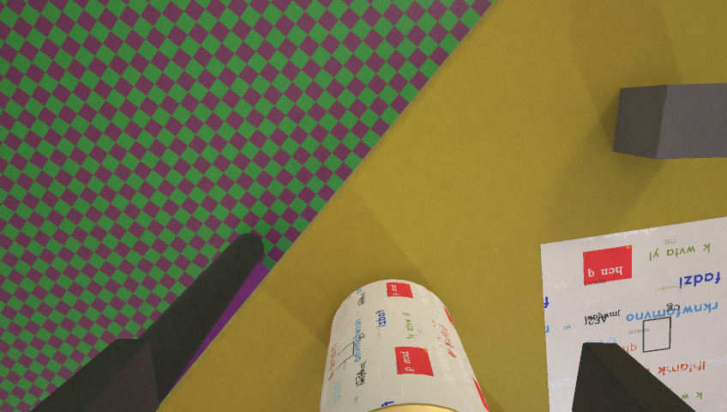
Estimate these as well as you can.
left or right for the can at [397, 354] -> right
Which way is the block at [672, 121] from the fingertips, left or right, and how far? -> right: 0.141 m
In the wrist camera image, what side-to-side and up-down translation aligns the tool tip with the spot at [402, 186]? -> right: 0.021 m, up: 0.018 m
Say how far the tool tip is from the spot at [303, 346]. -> approximately 0.162 m
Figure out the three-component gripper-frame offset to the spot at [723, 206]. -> right: 0.205 m, up: 0.007 m, forward: 0.137 m
